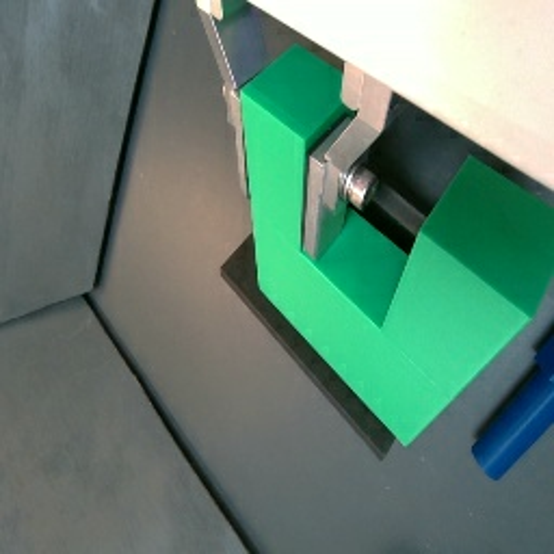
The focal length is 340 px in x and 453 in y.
(1) Looking at this photo, would you say the point at (314, 293) is nearer to the camera than the point at (176, 278)? (Y/N)
Solution: Y
(2) How much more remote from the camera is the point at (271, 425) than the point at (353, 412)? Give it in millimeters. Tell me briefly.
Solution: Around 74 mm deeper.
(3) Any idea how far the point at (176, 278) is from the point at (115, 470)? Give it in millimeters. Tell me briefly.
Solution: About 138 mm.
(4) What distance is the point at (72, 243) from the camera at? Give it in millimeters. Tell me briefly.
Solution: Looks like 318 mm.
(5) Assess if the point at (115, 470) is at a larger distance from the camera than the point at (552, 312). (Y/N)
Solution: Y
(6) Can you measure the point at (314, 293) to the point at (552, 312)? Give it in millimeters. Tell me briefly.
Solution: Roughly 110 mm.
